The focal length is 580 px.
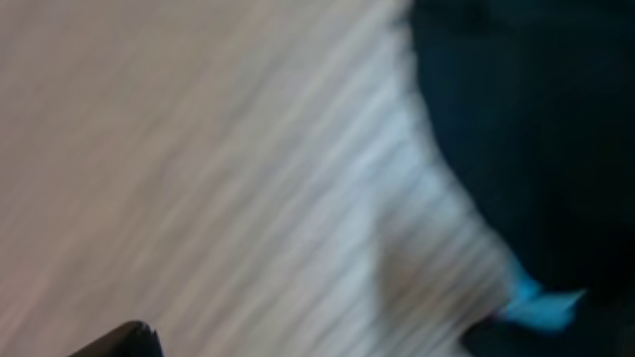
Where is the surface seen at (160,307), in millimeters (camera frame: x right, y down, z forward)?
(-54, 45, 215)

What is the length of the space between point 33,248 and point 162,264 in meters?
0.056

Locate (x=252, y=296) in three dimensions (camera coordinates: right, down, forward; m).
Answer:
(-0.021, 0.039, 0.202)

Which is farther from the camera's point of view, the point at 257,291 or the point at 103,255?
the point at 103,255

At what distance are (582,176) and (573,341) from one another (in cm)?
4.7

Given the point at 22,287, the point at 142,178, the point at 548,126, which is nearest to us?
the point at 548,126

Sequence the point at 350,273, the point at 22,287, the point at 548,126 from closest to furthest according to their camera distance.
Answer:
the point at 548,126 → the point at 350,273 → the point at 22,287

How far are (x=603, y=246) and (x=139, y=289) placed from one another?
0.514ft

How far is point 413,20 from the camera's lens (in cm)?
17.9

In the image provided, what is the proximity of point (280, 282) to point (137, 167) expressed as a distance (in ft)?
0.222

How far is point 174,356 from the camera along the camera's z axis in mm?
214

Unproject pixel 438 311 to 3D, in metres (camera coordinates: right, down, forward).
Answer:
(0.038, 0.041, 0.179)

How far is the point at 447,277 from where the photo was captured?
178 mm

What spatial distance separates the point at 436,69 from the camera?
0.176 meters

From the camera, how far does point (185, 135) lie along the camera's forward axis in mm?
210

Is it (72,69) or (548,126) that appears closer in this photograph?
(548,126)

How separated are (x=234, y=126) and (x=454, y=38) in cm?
8.0

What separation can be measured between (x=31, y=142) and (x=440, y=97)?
15.8 cm

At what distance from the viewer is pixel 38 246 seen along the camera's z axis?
0.234 meters

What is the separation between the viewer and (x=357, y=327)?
0.620ft

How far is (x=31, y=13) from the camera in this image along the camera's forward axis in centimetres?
23.4

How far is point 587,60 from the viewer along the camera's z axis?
16.0 cm

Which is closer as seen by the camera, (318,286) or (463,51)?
(463,51)
